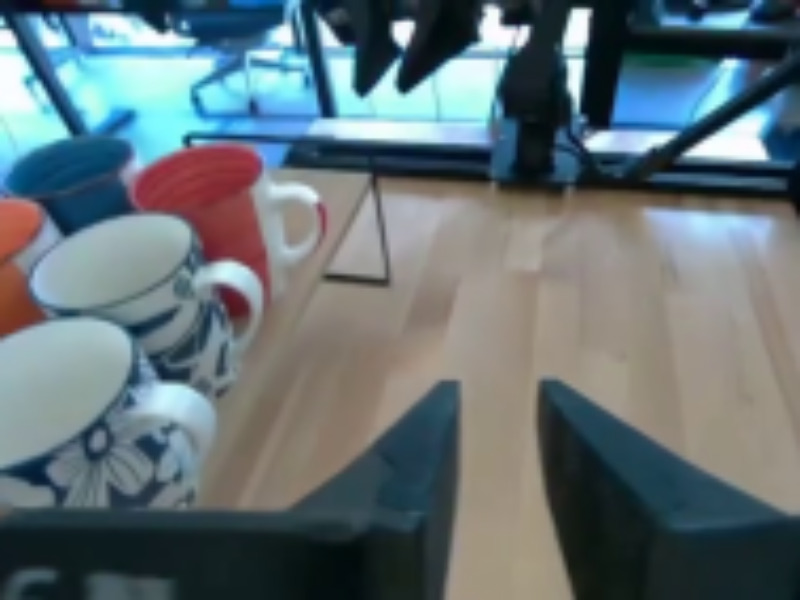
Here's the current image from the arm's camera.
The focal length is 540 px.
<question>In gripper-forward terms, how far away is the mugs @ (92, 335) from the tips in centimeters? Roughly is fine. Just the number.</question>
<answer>13</answer>
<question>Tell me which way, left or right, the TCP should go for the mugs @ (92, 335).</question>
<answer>left</answer>
